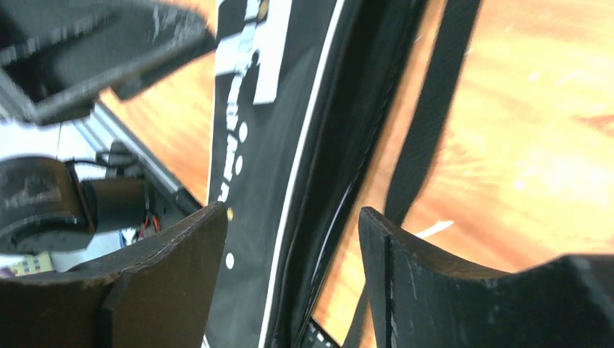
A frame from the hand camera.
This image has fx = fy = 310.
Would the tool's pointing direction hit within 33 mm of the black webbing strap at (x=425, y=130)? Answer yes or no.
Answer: no
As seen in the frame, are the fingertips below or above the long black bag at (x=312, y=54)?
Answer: below
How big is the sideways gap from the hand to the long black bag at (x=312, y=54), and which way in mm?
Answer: right 10 mm
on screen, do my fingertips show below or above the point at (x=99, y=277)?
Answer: above
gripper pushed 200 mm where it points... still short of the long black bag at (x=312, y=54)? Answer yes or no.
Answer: no
